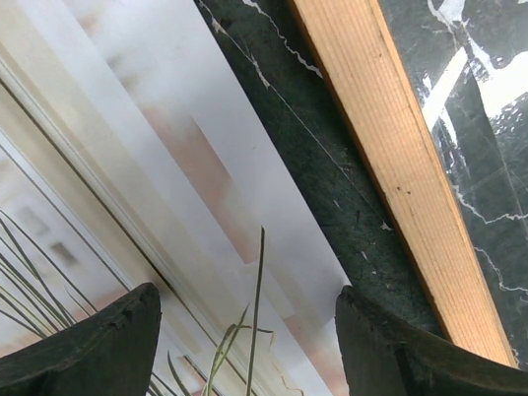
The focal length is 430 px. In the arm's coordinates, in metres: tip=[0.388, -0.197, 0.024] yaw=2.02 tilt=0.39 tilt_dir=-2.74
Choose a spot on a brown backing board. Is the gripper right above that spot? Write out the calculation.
Brown backing board: at (343, 24)
Where the gripper would land: (246, 289)
Gap right in the picture ≈ 0.025 m
Gap up in the picture ≈ 0.084 m
Picture right, in the arm's axes = (cos(yaw), sin(yaw)) = (cos(2.02), sin(2.02)) = (-0.434, 0.901)
Picture up, in the arm's axes = (-sin(yaw), cos(yaw)) = (-0.901, -0.434)
Move = gap right * picture right + gap up * picture up = 0.025 * (-0.434, 0.901) + 0.084 * (-0.901, -0.434) = (-0.087, -0.014) m
Goal = tip + move = (0.388, -0.197) + (-0.087, -0.014) = (0.301, -0.211) m
Length of the move = sqrt((-0.087)^2 + (-0.014)^2) = 0.088 m
Lined up (within 0.02 m)? 0.088 >= 0.02, so no
